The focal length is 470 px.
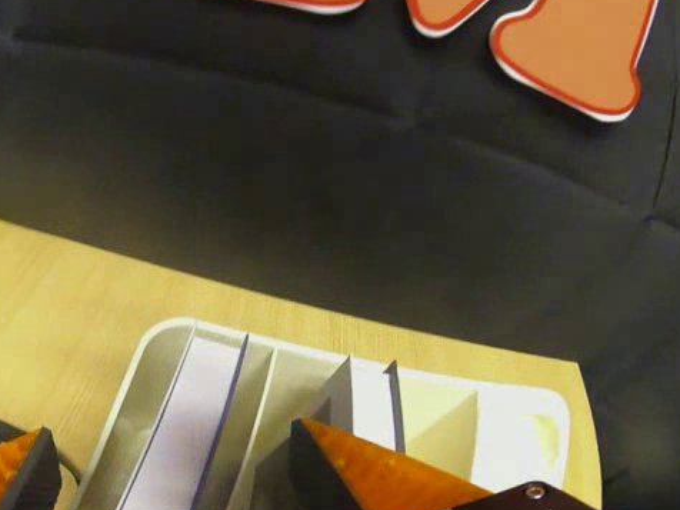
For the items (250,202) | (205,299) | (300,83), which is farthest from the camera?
(205,299)

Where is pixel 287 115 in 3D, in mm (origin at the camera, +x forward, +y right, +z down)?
(346, -36, -124)

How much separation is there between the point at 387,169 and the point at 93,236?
36.2 cm

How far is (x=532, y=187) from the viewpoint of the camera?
0.40 m

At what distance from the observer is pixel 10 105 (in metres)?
0.32

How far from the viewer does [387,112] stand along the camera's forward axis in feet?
1.12

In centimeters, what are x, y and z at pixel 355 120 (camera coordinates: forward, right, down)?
(34.9, 1.7, -11.7)

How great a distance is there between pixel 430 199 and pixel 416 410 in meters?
0.20

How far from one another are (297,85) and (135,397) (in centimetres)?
28.1

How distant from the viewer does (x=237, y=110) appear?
34.3 centimetres

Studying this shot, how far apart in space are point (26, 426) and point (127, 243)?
10.87 inches

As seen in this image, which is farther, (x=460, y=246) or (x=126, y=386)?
(x=460, y=246)

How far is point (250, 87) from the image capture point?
0.33 metres

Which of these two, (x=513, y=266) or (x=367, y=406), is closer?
(x=367, y=406)

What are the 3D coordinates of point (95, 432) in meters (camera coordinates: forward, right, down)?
(0.351, -0.210, 0.195)

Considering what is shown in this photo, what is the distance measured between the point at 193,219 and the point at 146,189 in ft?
0.20

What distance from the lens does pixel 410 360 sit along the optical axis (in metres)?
0.57

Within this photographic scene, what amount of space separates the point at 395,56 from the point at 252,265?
0.32 m

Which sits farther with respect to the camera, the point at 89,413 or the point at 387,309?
the point at 387,309

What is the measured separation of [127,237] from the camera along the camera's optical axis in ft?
1.62

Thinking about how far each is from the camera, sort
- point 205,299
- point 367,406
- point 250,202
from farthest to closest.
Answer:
point 205,299 > point 250,202 > point 367,406

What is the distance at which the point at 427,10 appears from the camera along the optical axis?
0.887 ft

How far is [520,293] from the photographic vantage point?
52.8cm
